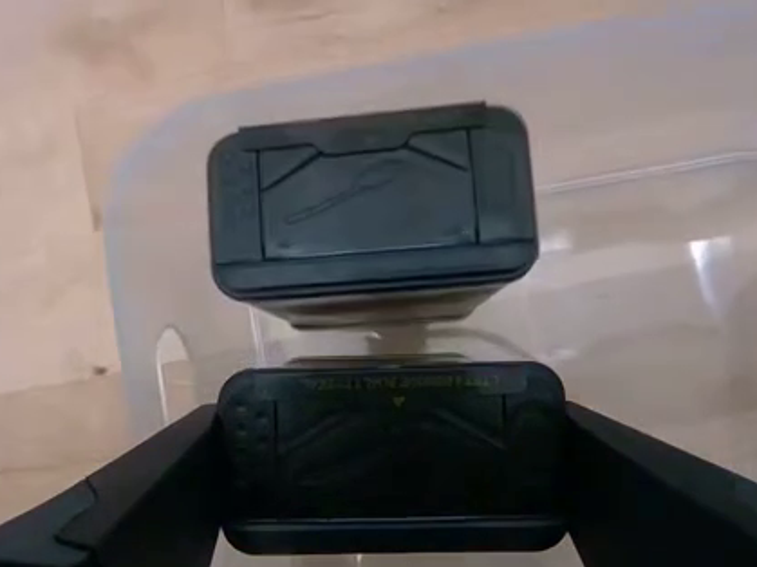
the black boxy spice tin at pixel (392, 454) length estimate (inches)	2
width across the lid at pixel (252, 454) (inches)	1
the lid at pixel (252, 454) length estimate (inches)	2
